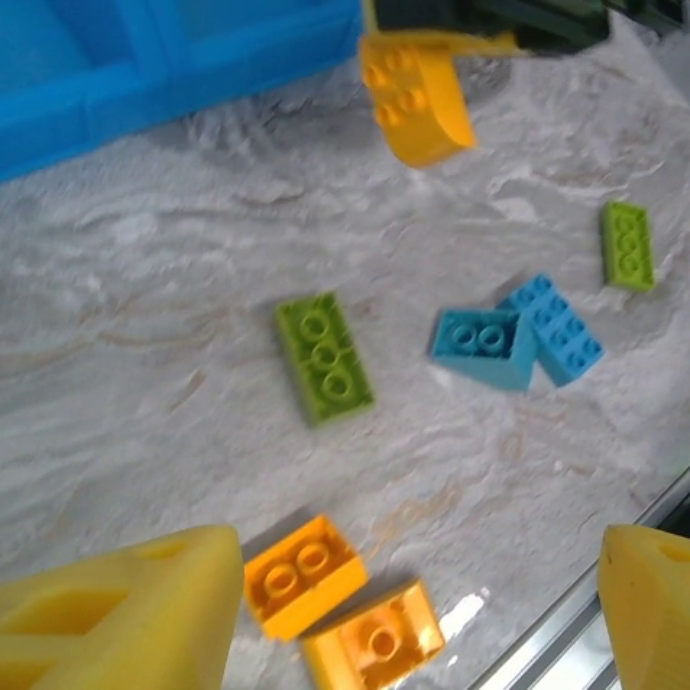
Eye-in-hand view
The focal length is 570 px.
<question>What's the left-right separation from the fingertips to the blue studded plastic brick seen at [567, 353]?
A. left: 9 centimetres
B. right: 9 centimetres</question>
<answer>B.</answer>
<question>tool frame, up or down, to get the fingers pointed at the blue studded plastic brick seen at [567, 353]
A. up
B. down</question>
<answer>B.</answer>
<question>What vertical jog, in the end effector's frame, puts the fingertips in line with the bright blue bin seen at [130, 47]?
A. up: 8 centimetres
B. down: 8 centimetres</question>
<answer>A.</answer>
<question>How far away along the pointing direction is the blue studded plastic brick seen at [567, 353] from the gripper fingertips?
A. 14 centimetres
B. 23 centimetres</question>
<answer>B.</answer>
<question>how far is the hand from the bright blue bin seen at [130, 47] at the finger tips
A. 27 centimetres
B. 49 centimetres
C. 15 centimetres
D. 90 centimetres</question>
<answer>A.</answer>
